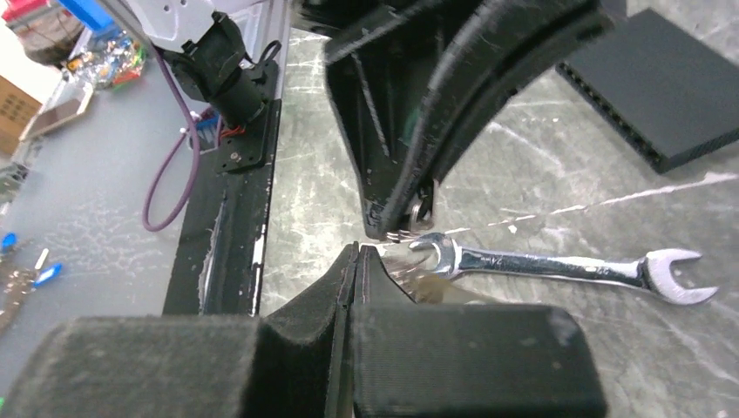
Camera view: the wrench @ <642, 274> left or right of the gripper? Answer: Right
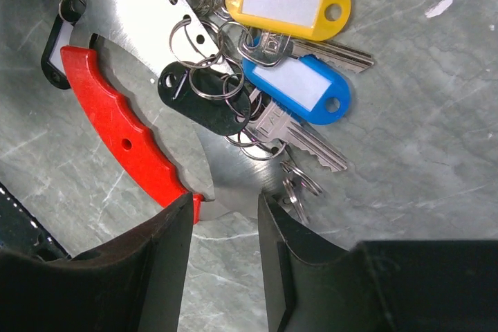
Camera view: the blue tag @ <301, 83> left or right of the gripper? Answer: Right
